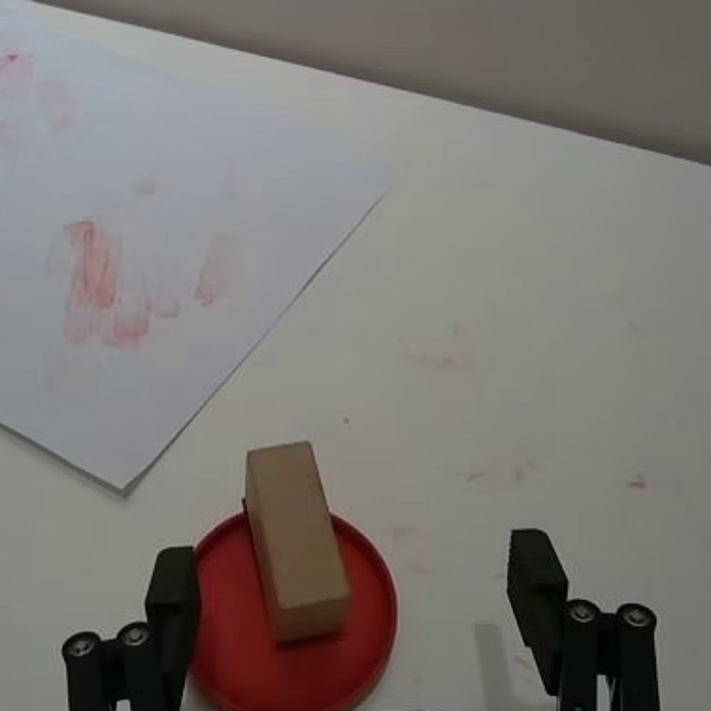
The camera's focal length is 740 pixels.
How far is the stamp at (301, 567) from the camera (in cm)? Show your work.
Real size ≈ 5.4 cm
Edges: (272, 447), (318, 637)
Size in pixels = sqrt((318 - 272)^2 + (637 - 447)^2) = 195 px
Depth = focal length * real size / size in pixels = 740 * 5.4 / 195 = 20.5 cm
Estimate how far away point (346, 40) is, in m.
0.413
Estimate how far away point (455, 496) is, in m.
0.253
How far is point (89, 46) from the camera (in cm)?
37.5
